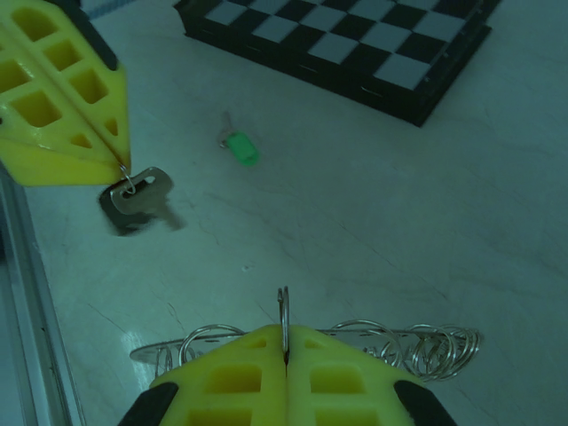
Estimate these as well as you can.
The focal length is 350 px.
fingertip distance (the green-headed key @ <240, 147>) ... 29.3 cm
